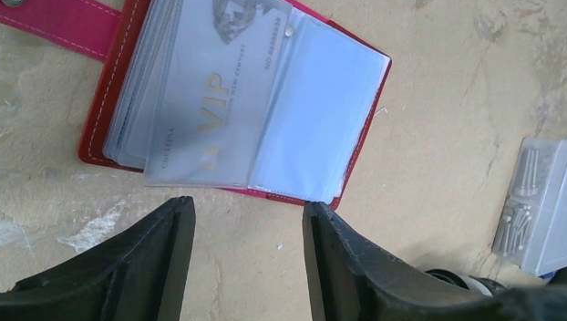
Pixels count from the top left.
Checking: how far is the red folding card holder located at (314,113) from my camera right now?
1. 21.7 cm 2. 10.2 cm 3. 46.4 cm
1.
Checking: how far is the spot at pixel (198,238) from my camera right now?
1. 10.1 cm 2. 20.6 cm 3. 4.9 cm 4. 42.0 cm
2.
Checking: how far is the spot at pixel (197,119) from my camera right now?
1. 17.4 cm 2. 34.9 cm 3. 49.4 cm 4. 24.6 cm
1.
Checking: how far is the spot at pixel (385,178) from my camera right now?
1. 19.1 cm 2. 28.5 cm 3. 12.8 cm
2.
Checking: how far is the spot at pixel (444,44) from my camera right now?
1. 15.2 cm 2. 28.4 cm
2.
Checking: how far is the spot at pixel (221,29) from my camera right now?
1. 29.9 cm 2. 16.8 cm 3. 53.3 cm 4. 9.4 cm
2.
